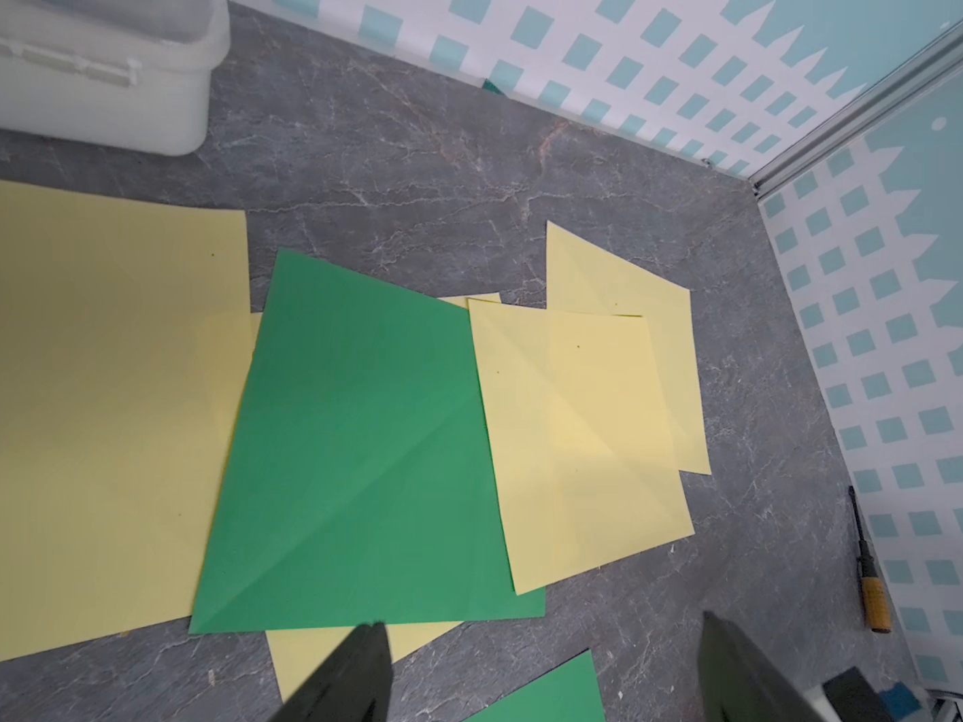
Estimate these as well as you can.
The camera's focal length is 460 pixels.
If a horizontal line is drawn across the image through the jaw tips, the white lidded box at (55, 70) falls above it.
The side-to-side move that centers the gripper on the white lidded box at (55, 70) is 19 centimetres to the left.
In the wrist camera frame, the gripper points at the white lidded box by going up.
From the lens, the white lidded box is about 18 centimetres away.
